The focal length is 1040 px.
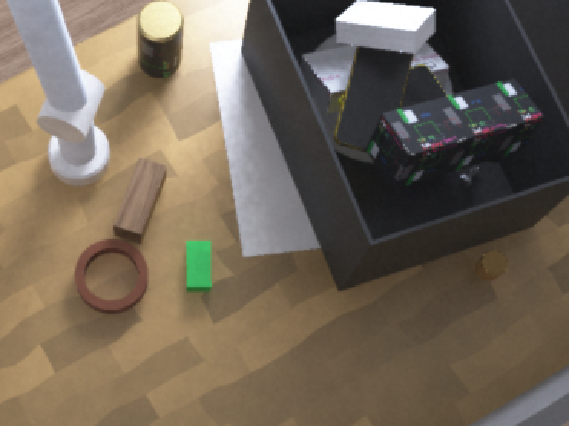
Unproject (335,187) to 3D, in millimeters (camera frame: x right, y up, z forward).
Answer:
(63, 32, 1336)

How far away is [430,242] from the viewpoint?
1.39 meters

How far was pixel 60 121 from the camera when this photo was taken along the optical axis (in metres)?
1.29

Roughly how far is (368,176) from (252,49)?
0.25 m

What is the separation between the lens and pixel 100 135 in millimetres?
1475

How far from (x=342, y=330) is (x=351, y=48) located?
0.41m

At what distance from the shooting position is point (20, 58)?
242.1cm

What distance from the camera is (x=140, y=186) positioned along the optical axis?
56.93 inches

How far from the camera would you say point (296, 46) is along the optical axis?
1.59 m

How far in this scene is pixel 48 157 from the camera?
1458 millimetres

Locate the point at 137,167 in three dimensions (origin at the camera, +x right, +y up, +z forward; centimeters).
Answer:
(-20.7, 6.4, 145.4)

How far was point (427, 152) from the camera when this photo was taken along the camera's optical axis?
4.208 ft

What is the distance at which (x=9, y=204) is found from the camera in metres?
1.46

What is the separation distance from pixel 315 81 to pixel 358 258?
0.28m

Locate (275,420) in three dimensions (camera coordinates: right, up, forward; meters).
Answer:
(-0.012, -0.281, 1.408)
